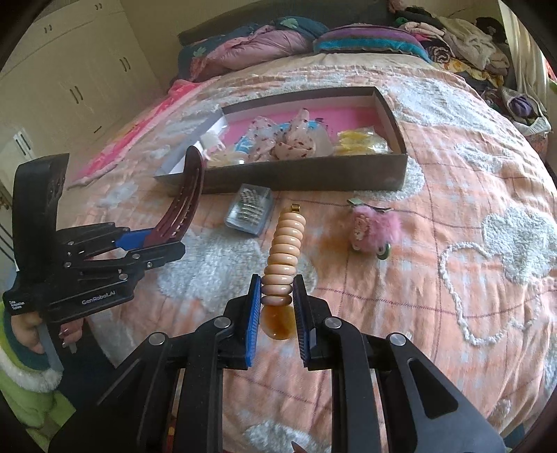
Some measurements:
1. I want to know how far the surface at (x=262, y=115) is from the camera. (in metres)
The camera is separated from the surface at (x=262, y=115) by 0.366 metres.
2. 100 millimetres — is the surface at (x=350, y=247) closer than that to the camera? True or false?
false
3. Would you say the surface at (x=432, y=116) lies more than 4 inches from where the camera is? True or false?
true
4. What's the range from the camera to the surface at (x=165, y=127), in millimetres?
The distance from the camera to the surface at (x=165, y=127) is 561 millimetres.
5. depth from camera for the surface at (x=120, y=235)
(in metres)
The depth of the surface at (x=120, y=235) is 0.167 metres.
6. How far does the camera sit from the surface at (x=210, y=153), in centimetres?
Looking through the camera, the surface at (x=210, y=153) is about 24.8 centimetres away.
